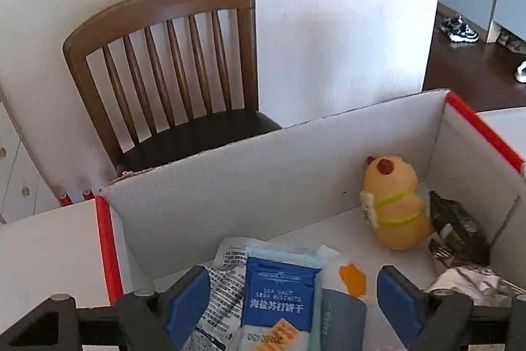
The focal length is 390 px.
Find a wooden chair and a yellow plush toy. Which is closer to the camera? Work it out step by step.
Wooden chair: pixel (175, 65), depth ≈ 87.8 cm
Yellow plush toy: pixel (398, 209), depth ≈ 28.1 cm
Compare the depths: 28.1 < 87.8
Closer: yellow plush toy
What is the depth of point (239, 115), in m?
1.002
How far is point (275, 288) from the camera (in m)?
0.222
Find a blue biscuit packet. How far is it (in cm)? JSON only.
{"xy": [280, 304], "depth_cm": 21.7}
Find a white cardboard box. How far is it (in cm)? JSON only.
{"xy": [278, 168], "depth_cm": 27.2}
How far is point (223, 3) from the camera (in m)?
0.800
